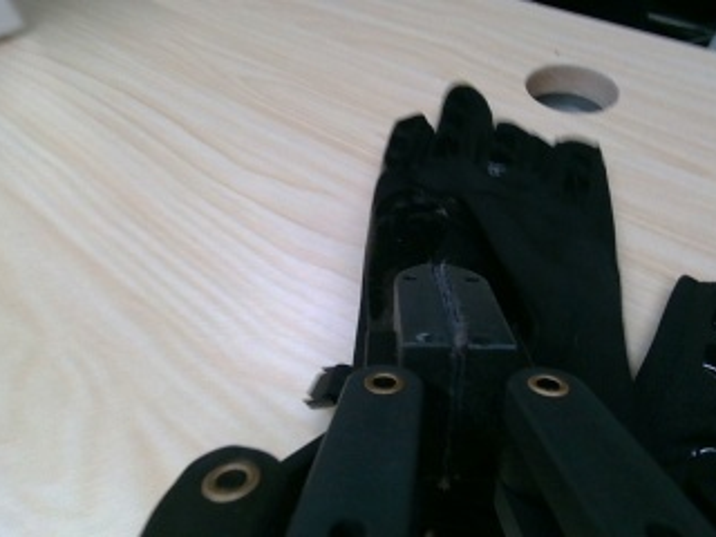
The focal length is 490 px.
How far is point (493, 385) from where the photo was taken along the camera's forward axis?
77 mm

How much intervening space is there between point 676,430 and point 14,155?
0.303 m

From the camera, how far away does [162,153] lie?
0.802 feet

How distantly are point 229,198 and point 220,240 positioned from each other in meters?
0.025

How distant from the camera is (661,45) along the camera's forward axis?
27.1 cm

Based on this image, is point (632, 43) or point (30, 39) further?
point (30, 39)

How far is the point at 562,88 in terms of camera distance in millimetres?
272

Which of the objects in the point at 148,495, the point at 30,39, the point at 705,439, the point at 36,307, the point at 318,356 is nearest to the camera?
the point at 705,439

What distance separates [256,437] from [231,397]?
1.7cm

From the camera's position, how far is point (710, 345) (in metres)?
0.146

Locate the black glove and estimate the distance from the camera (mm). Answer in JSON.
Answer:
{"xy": [520, 211], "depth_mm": 189}

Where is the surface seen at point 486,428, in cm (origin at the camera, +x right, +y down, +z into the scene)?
(2.1, 2.6, 7.7)

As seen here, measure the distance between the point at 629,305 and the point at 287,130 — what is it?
0.576 feet

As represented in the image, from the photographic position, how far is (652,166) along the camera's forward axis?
0.692 feet

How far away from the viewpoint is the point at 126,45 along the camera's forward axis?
31.6 centimetres

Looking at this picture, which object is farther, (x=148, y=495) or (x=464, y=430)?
(x=148, y=495)

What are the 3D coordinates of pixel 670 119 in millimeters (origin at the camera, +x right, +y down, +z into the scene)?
(154, -74, 229)

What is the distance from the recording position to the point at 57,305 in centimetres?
19.2
